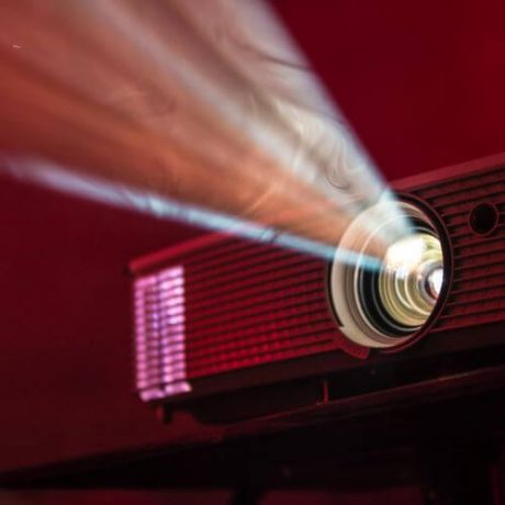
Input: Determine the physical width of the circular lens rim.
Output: ~7.7 cm
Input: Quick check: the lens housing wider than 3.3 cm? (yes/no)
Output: yes
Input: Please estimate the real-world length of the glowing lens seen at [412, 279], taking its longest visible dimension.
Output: ~4.8 cm
